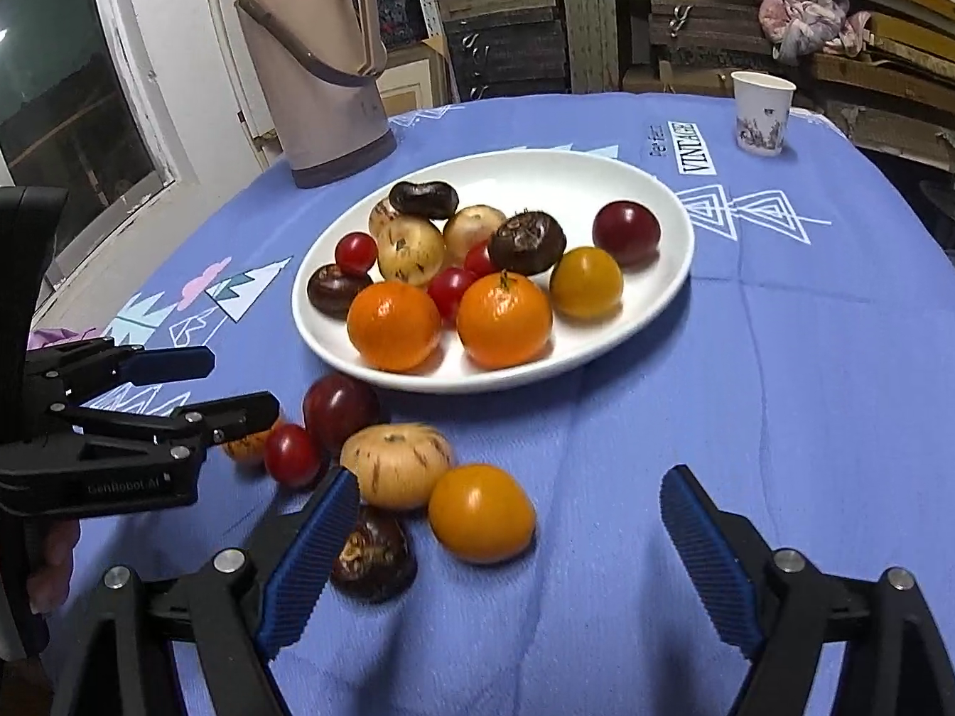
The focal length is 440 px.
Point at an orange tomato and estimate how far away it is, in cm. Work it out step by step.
Location: (505, 320)
Edge pixels: (458, 331), (550, 308)
Span in pixels = √((550 − 458)² + (331 − 308)²) = 95 px
Physical span ≈ 4.5 cm
Distance from the camera = focal length × physical span / span in pixels = 440 × 4.5 / 95 = 20.8 cm
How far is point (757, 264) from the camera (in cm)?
25.2
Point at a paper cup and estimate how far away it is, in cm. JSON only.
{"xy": [762, 96], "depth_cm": 32.6}
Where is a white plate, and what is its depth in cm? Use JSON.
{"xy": [572, 185], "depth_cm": 32.8}
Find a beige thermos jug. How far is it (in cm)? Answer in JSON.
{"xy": [315, 54], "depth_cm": 38.9}
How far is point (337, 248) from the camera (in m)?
0.25
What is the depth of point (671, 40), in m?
0.98
